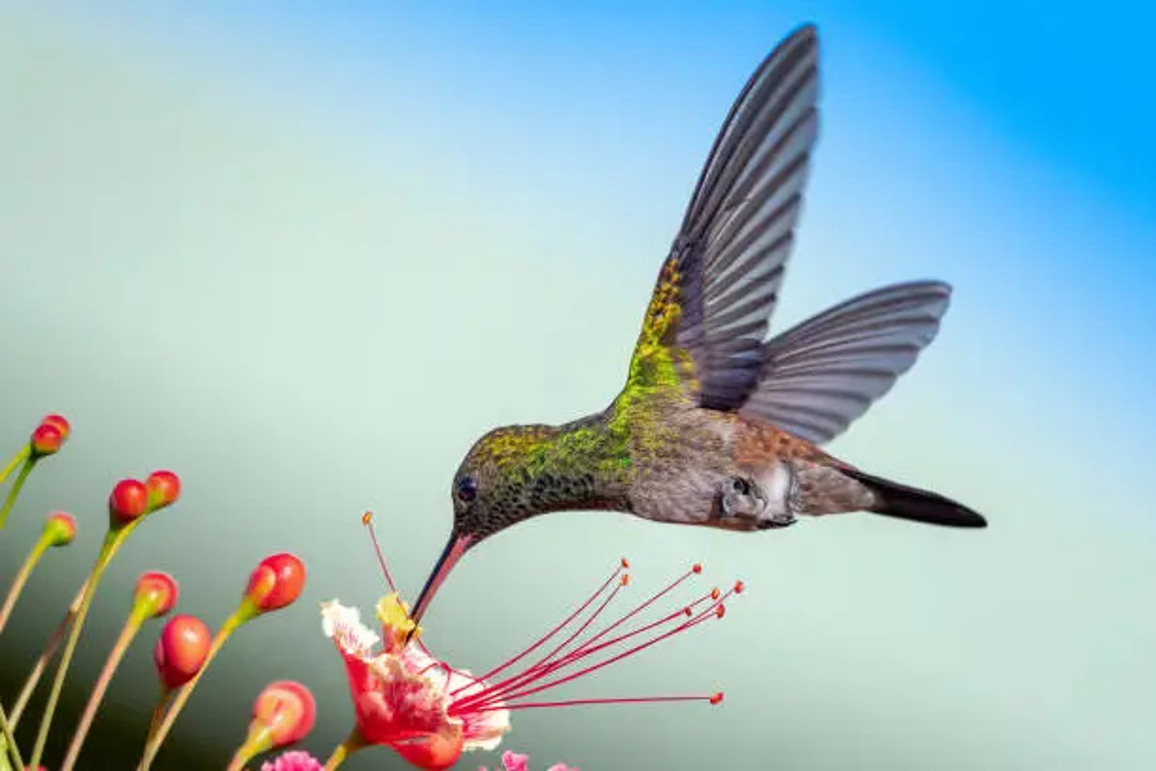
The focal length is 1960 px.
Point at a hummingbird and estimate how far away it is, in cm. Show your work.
Position in the image: (724, 365)
Edges: (418, 615), (815, 31)
Span in pixels = sqrt((815 - 418)^2 + (615 - 31)^2) = 706 px
True span ≈ 10.2 cm
Distance from the camera = focal length * true span / span in pixels = 1960 * 10.2 / 706 = 28.3 cm
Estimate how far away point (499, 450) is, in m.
0.272
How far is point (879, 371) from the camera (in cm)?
30.1
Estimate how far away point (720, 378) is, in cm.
28.5
